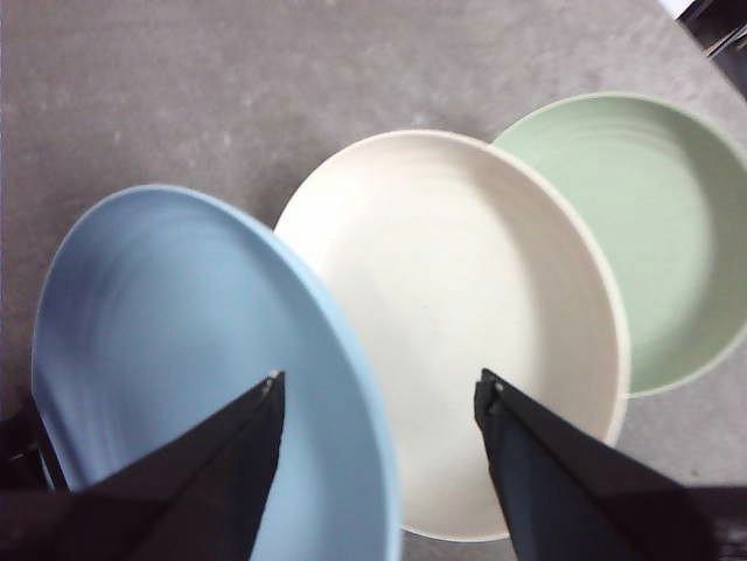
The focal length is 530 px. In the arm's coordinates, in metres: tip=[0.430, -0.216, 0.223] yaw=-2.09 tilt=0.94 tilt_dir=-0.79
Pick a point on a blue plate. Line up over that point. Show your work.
Blue plate: pixel (175, 300)
Spot straight below the gripper: (336, 431)
Error right in the image ≈ -0.058 m
Error up in the image ≈ 0.059 m
Image right, in the arm's axes = (cos(yaw), sin(yaw)) = (cos(-2.09), sin(-2.09)) = (-0.496, -0.868)
Image up, in the arm's axes = (-sin(yaw), cos(yaw)) = (0.868, -0.496)
Move = error right × image right + error up × image up = -0.058 × (-0.496, -0.868) + 0.059 × (0.868, -0.496) = (0.080, 0.021) m
New position = tip + move = (0.430, -0.216) + (0.080, 0.021) = (0.510, -0.195) m
Distance to move = √(0.080² + 0.021²) = 0.083 m
Lined up before moving (within 0.02 m)? 0.083 ≥ 0.02, so no
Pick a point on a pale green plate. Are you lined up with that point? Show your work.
Pale green plate: pixel (651, 175)
Spot straight below the gripper: (336, 431)
Error right in the image ≈ 0.212 m
Error up in the image ≈ 0.193 m
Image right, in the arm's axes = (cos(yaw), sin(yaw)) = (cos(-2.09), sin(-2.09)) = (-0.496, -0.868)
Image up, in the arm's axes = (-sin(yaw), cos(yaw)) = (0.868, -0.496)
Move = error right × image right + error up × image up = 0.212 × (-0.496, -0.868) + 0.193 × (0.868, -0.496) = (0.062, -0.280) m
New position = tip + move = (0.430, -0.216) + (0.062, -0.280) = (0.492, -0.496) m
Distance to move = √(0.062² + (-0.280)²) = 0.287 m
Lined up (within 0.02 m)? 0.287 ≥ 0.02, so no
